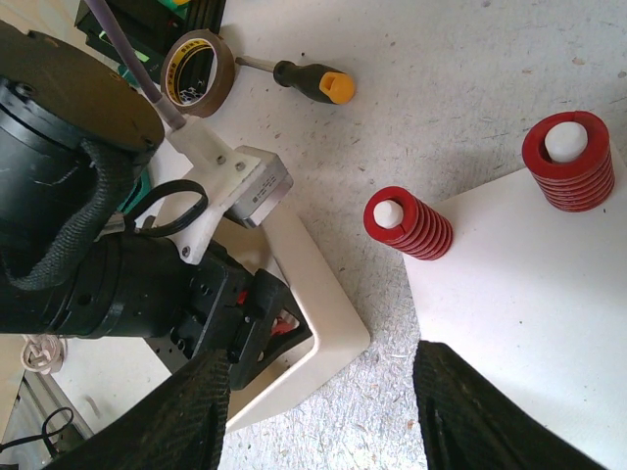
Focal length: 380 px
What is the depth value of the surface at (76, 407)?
49.9 cm
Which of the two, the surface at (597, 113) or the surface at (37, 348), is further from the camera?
the surface at (37, 348)
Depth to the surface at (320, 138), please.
32.9 cm
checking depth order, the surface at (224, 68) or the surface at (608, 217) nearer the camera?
the surface at (608, 217)
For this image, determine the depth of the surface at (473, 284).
21.8 cm
